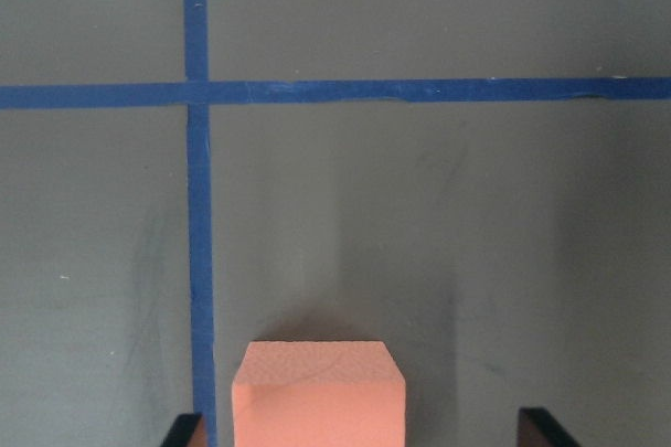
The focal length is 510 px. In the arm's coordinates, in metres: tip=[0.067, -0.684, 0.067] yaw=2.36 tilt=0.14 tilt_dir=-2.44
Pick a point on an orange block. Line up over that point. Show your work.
Orange block: pixel (319, 407)
Going straight down, the gripper lands at: (355, 410)
Gap right in the picture ≈ -0.011 m
Gap up in the picture ≈ 0.001 m
Picture right, in the arm's axes = (cos(yaw), sin(yaw)) = (cos(2.36), sin(2.36)) = (-0.710, 0.704)
Picture up, in the arm's axes = (-sin(yaw), cos(yaw)) = (-0.704, -0.710)
Move = gap right * picture right + gap up * picture up = -0.011 * (-0.710, 0.704) + 0.001 * (-0.704, -0.710) = (0.007, -0.008) m
Target = tip + move = (0.067, -0.684) + (0.007, -0.008) = (0.074, -0.692) m
Length of the move = sqrt(0.007^2 + (-0.008)^2) = 0.011 m
Lined up already (within 0.02 m)? 0.011 < 0.02, so yes
